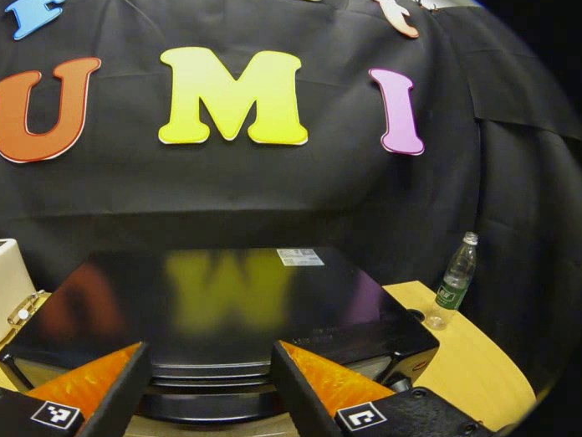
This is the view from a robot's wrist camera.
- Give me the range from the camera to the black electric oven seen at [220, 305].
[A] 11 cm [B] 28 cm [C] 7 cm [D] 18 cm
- [D] 18 cm
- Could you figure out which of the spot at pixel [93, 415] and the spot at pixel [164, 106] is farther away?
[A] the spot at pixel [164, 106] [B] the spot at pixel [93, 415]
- [A] the spot at pixel [164, 106]
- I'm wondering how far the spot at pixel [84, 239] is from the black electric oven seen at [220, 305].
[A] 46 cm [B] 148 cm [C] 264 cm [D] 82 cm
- [A] 46 cm
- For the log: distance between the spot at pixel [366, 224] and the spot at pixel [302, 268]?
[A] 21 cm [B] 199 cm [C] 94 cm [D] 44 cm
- [D] 44 cm
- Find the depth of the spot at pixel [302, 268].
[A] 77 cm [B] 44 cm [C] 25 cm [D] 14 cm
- [C] 25 cm
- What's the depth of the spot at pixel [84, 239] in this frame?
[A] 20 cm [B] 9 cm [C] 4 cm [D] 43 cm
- [D] 43 cm
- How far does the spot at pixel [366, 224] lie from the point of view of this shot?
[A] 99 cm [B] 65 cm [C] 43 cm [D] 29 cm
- [B] 65 cm
